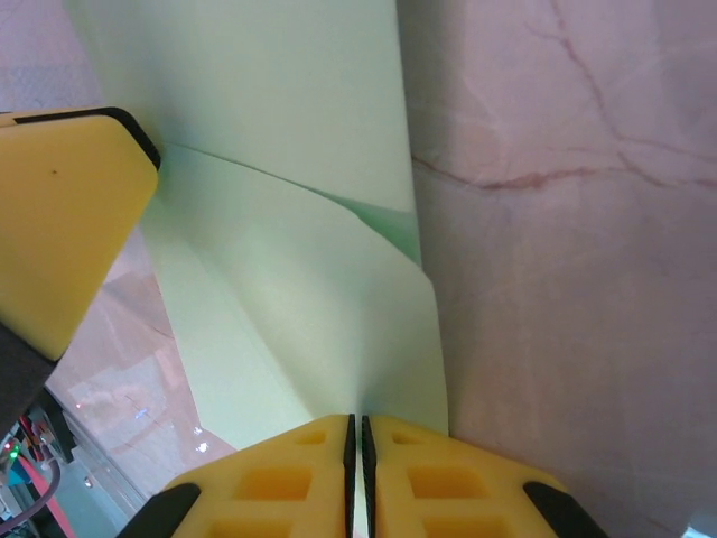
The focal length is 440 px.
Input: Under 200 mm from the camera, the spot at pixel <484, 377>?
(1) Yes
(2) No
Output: 1
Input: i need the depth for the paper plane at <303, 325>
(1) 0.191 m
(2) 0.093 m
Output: 2
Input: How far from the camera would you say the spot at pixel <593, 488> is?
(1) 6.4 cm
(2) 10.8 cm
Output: 1
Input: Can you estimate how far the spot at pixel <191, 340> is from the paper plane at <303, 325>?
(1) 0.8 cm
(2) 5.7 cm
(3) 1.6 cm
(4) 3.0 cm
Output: 2
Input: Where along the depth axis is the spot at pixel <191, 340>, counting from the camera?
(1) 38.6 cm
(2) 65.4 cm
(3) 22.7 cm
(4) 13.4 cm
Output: 4
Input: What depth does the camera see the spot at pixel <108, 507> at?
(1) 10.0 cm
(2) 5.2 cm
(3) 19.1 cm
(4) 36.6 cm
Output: 4
